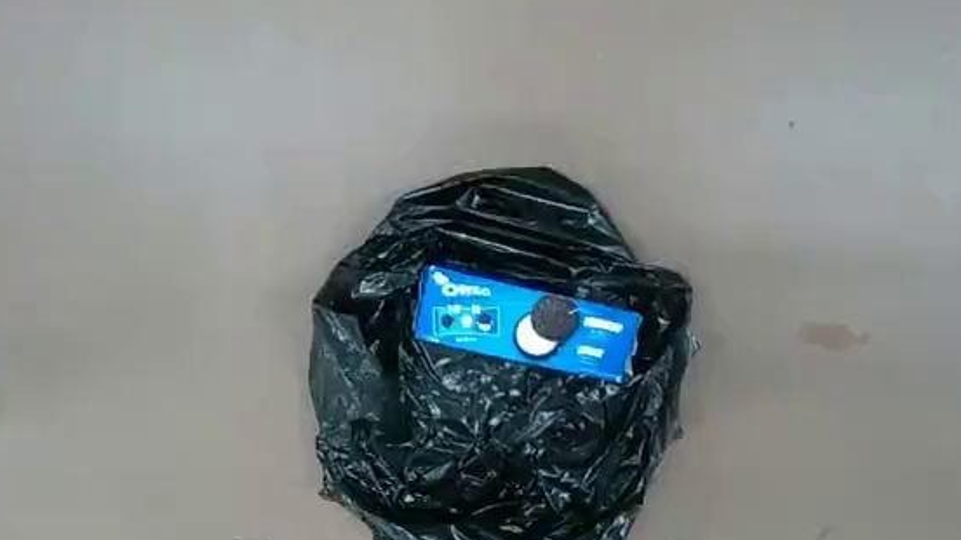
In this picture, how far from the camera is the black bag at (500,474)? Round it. 25 inches.
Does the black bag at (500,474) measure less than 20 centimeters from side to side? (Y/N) N.
